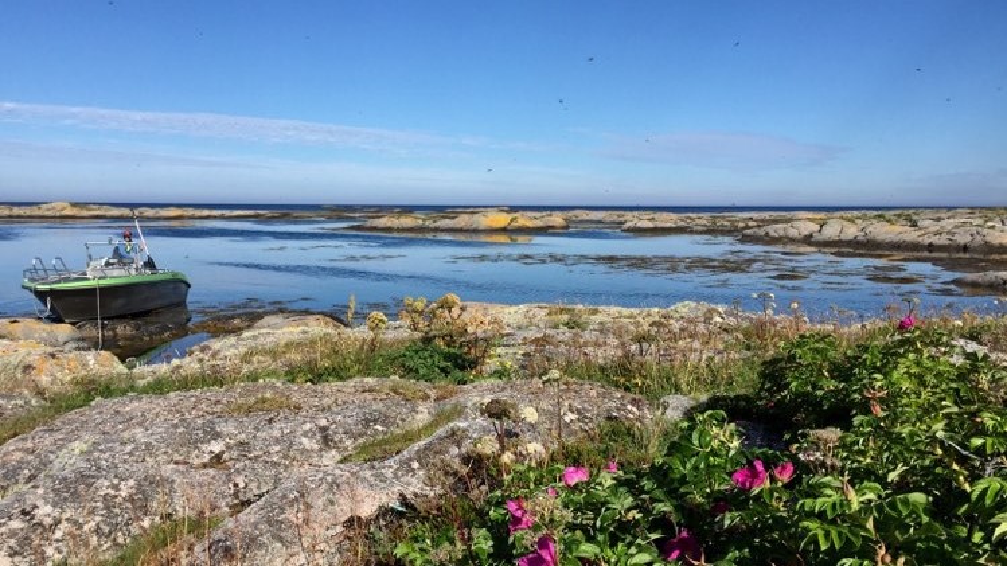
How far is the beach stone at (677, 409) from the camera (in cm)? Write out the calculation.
Opposite edges: (660, 402), (698, 402)
True size ≈ 36.5 cm
Size in the image = 698 − 660 = 38 px
Focal length ≈ 670 px
Distance from the camera = focal length × true size / size in the image = 670 × 36.5 / 38 = 643.6 cm
